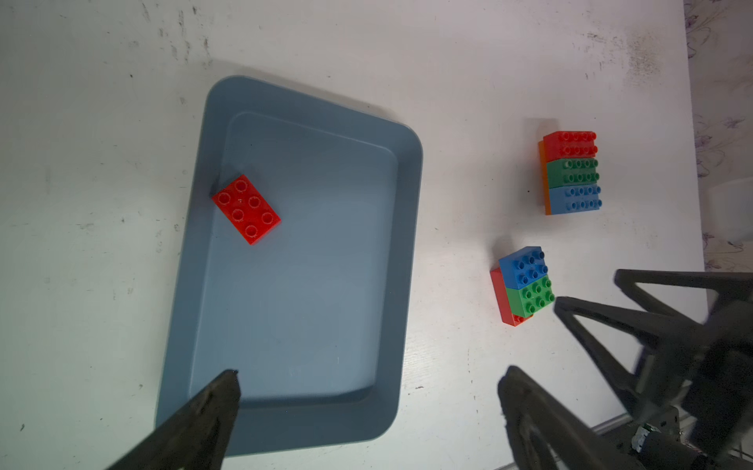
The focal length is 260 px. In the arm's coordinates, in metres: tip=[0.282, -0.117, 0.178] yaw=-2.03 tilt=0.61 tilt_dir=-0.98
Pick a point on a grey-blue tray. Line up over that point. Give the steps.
Grey-blue tray: pixel (291, 309)
Where the gripper would land: (314, 295)
Offset right in the picture ≈ -0.022 m
Offset up in the picture ≈ -0.011 m
Picture right, in the arm's axes = (cos(yaw), sin(yaw)) = (cos(-2.03), sin(-2.03)) = (-0.443, -0.896)
Picture up, in the arm's axes = (-sin(yaw), cos(yaw)) = (0.896, -0.443)
Move = offset right × picture right + offset up × picture up = -0.022 × (-0.443, -0.896) + (-0.011) × (0.896, -0.443) = (0.000, 0.025) m
Goal = tip + move = (0.282, -0.117) + (0.000, 0.025) = (0.282, -0.092) m
Distance to move = √(0.000² + 0.025²) = 0.025 m
Lined up to begin with (within 0.02 m)? 0.025 ≥ 0.02, so no
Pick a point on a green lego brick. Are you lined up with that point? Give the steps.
Green lego brick: pixel (529, 299)
Where the gripper would land: (314, 295)
Offset right in the picture ≈ 0.233 m
Offset up in the picture ≈ -0.011 m
Picture right, in the arm's axes = (cos(yaw), sin(yaw)) = (cos(-2.03), sin(-2.03)) = (-0.443, -0.896)
Picture up, in the arm's axes = (-sin(yaw), cos(yaw)) = (0.896, -0.443)
Move = offset right × picture right + offset up × picture up = 0.233 × (-0.443, -0.896) + (-0.011) × (0.896, -0.443) = (-0.113, -0.204) m
Goal = tip + move = (0.282, -0.117) + (-0.113, -0.204) = (0.169, -0.321) m
Distance to move = √((-0.113)² + (-0.204)²) = 0.233 m
Lined up (within 0.02 m)? 0.233 ≥ 0.02, so no
